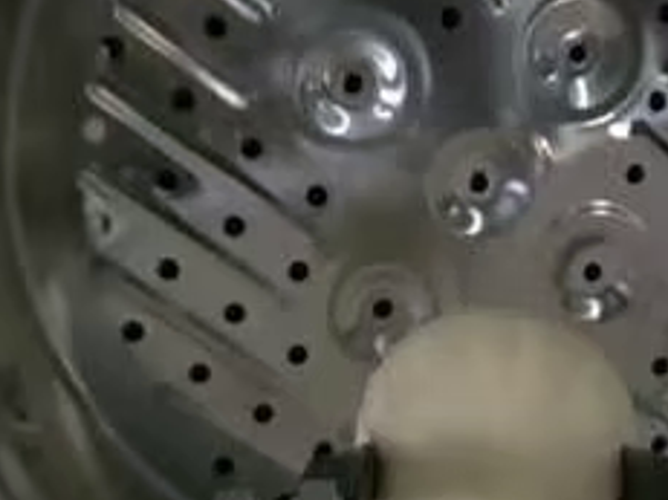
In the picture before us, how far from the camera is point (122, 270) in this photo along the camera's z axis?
0.299 meters

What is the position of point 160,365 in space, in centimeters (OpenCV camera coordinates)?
(-5.3, 3.6, 30.6)

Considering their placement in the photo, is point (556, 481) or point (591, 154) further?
point (591, 154)

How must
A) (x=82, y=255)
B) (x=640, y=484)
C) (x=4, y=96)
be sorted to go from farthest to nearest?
(x=82, y=255), (x=4, y=96), (x=640, y=484)

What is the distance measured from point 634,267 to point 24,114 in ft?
0.638

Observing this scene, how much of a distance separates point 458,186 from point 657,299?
8.1cm

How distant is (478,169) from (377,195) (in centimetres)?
3.3

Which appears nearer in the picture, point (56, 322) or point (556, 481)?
point (556, 481)

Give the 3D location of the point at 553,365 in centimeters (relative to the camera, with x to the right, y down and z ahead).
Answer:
(5.5, 2.9, 22.9)

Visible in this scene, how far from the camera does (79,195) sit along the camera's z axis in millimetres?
292

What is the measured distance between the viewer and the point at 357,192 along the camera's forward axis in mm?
298

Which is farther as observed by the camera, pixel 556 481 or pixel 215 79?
pixel 215 79

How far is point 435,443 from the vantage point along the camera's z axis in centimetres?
22.8

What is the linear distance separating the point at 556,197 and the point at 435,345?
3.58 inches

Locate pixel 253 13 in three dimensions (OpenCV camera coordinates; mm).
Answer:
(-23, -69, 283)

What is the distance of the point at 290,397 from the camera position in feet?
1.030

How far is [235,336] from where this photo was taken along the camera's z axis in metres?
0.308

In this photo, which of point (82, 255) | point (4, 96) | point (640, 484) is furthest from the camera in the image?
point (82, 255)

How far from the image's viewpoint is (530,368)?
0.749 feet

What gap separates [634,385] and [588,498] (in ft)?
0.350

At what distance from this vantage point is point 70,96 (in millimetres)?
282

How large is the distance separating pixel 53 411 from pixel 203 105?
0.097 m

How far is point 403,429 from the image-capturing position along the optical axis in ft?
0.757
